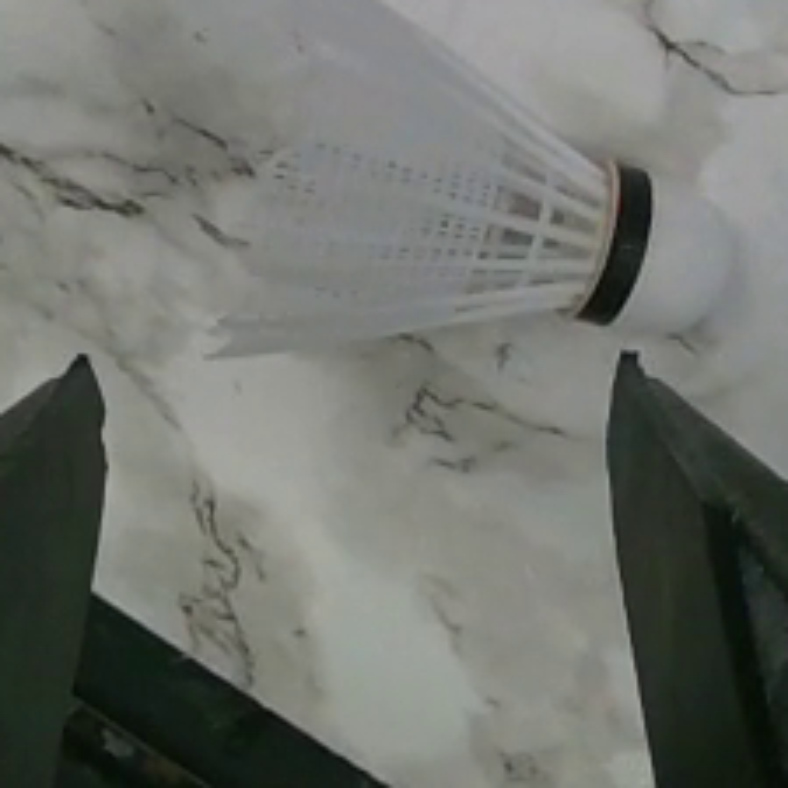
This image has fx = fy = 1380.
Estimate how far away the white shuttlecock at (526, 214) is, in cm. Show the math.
Physical span ~ 8.1 cm
Opposite edges: (275, 160), (733, 260)
Span in the image = sqrt((733 - 275)**2 + (260 - 160)**2) = 469 px
Depth = focal length * physical span / span in the image = 1380 * 8.1 / 469 = 23.8 cm
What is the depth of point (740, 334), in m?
0.237
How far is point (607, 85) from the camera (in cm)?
23.2
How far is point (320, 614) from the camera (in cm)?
26.1
